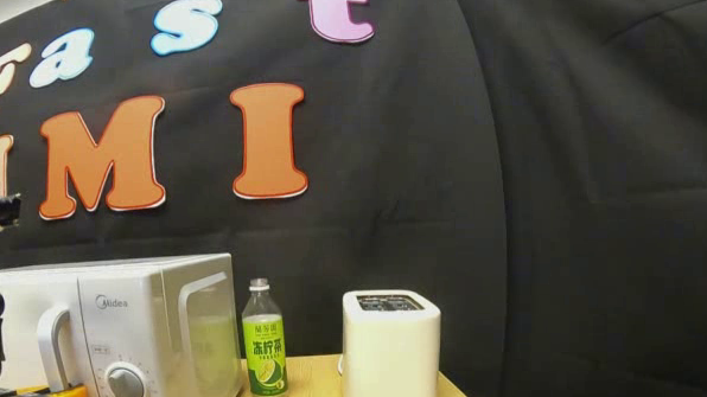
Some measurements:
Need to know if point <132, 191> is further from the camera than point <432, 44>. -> no
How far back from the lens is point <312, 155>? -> The estimated depth of point <312, 155> from the camera is 0.776 meters.
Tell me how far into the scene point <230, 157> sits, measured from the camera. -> Seen from the camera, point <230, 157> lies at a depth of 0.751 meters.
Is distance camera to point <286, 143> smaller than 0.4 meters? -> no
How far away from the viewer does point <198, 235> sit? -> The photo places point <198, 235> at a depth of 0.713 meters.
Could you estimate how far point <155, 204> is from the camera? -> The range from the camera to point <155, 204> is 0.709 meters.
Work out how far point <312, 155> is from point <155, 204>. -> The distance from point <312, 155> to point <155, 204> is 0.346 meters.
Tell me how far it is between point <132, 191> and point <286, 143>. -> Point <286, 143> lies at a distance from point <132, 191> of about 0.348 meters.
